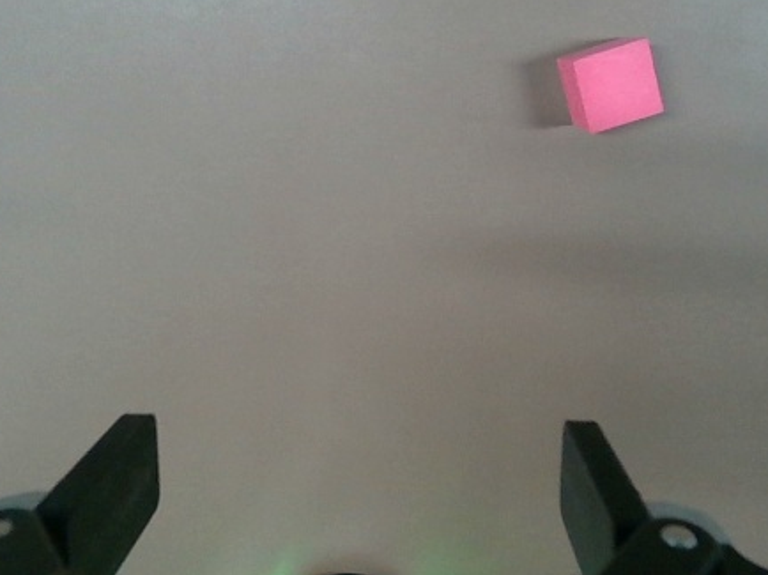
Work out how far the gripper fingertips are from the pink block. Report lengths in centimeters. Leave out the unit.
42.8
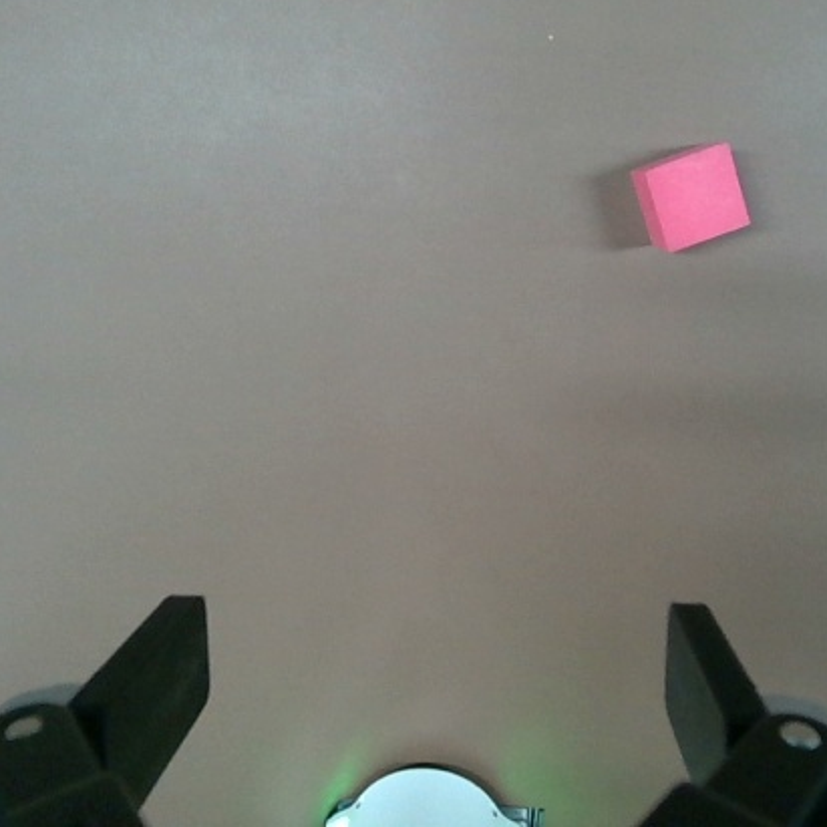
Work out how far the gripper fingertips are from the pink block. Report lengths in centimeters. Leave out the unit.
43.3
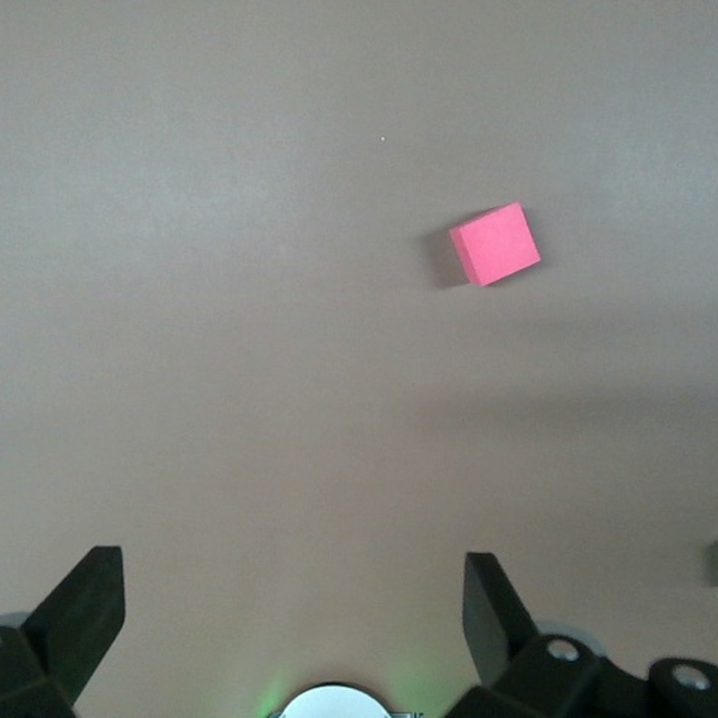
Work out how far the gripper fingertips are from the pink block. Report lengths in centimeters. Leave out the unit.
44.3
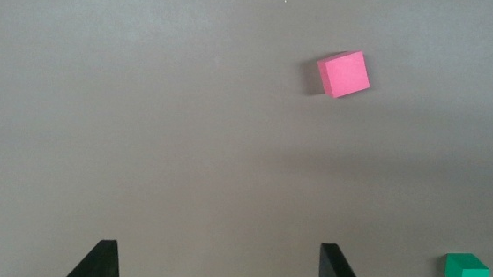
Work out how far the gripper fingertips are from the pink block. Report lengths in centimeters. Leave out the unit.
43.6
